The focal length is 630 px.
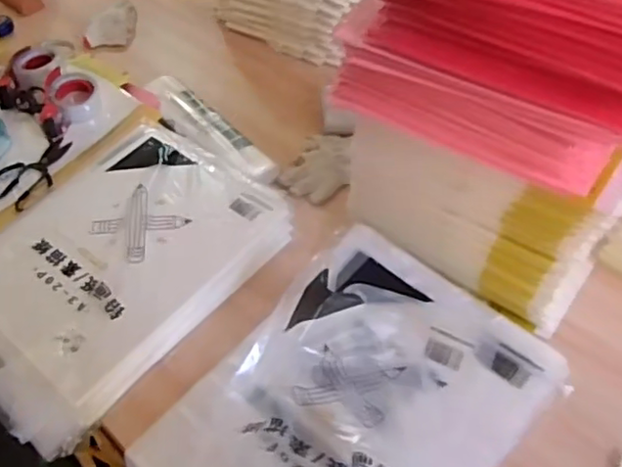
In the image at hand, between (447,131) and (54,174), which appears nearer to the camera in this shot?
(447,131)

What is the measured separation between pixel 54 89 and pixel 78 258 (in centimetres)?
38.1

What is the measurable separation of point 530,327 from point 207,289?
1.398ft

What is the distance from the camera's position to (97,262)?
0.836 meters

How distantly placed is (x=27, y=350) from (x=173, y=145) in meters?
0.405

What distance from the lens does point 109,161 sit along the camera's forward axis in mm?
981

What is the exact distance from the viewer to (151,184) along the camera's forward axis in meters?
0.943

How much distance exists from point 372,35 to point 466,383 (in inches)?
17.61

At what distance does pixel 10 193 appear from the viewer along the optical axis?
95.3 centimetres

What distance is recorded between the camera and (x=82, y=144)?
1.049 meters

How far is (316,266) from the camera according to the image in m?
0.855

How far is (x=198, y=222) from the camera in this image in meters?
0.904

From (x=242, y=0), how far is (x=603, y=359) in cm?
88.3

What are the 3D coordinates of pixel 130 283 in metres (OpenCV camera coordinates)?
(-0.243, 0.068, 0.825)

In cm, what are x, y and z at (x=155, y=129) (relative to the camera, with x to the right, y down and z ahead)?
(-26.5, -17.6, 103.1)

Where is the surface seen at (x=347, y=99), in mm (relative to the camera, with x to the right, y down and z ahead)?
(44, -175, 830)

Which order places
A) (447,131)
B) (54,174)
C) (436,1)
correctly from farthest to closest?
(54,174) > (447,131) > (436,1)

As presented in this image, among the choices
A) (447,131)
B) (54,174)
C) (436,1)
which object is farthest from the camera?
(54,174)

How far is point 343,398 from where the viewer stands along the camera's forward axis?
0.804 m

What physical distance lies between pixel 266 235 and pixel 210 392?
0.241m

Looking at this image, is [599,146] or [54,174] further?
[54,174]

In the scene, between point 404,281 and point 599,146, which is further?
point 404,281

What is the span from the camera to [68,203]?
3.030 feet
